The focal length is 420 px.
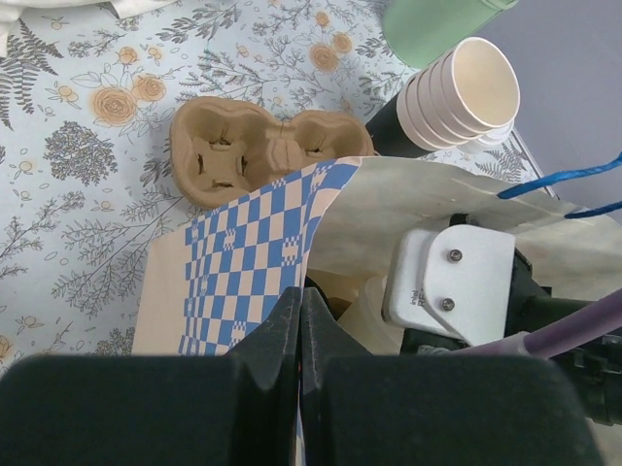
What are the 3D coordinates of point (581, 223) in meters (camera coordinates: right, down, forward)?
(0.153, -0.005, 0.235)

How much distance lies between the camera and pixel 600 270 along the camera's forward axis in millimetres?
267

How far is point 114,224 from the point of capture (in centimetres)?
38.9

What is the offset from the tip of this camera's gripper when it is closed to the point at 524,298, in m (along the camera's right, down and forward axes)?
(0.108, 0.012, 0.057)

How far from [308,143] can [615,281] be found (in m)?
0.309

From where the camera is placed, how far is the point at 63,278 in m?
0.364

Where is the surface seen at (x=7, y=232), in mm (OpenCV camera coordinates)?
(-259, 0, 351)

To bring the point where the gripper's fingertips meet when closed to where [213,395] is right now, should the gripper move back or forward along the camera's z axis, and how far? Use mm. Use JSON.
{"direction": "back", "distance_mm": 117}

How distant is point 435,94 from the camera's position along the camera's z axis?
392mm

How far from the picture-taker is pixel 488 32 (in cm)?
68.7

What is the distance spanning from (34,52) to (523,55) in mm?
676

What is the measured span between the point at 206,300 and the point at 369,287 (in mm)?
178

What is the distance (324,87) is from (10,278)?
0.391 metres

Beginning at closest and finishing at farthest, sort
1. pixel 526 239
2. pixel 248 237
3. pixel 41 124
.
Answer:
1. pixel 248 237
2. pixel 526 239
3. pixel 41 124

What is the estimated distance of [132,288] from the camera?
387 millimetres

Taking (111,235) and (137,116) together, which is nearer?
(111,235)

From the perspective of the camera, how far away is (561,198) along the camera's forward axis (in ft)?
2.497

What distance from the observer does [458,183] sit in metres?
0.207

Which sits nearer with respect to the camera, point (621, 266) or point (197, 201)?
point (621, 266)

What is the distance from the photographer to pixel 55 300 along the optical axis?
358 mm

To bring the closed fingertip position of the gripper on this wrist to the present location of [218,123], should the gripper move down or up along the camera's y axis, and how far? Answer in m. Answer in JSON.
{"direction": "up", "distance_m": 0.127}

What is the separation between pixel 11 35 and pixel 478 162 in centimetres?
58.6

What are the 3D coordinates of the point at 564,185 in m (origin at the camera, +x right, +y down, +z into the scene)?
(0.454, -0.084, 0.746)

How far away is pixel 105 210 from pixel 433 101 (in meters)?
0.326

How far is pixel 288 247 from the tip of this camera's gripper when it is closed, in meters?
0.021

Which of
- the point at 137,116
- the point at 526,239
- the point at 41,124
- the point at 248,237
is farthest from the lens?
the point at 137,116

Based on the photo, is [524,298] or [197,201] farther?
[197,201]
